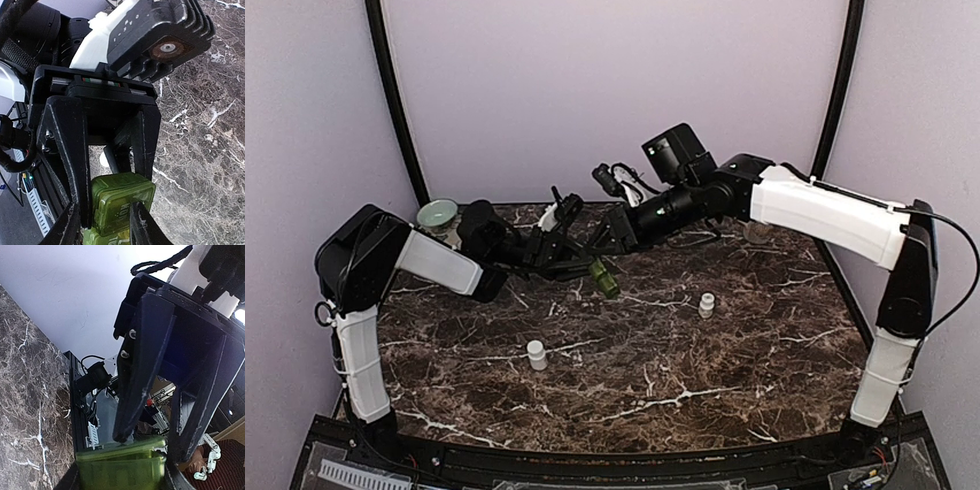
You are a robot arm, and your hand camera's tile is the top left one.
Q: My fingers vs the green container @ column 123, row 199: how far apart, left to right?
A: 0.4 inches to the right
